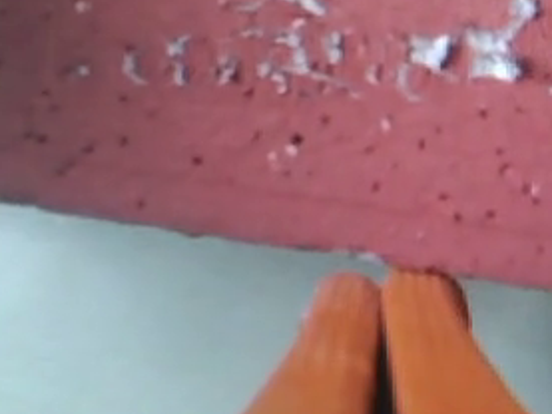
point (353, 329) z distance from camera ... 0.101 metres
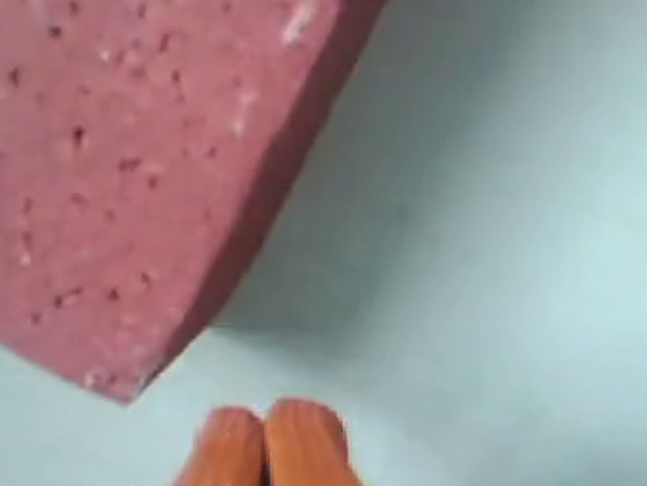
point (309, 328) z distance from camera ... 0.176 metres
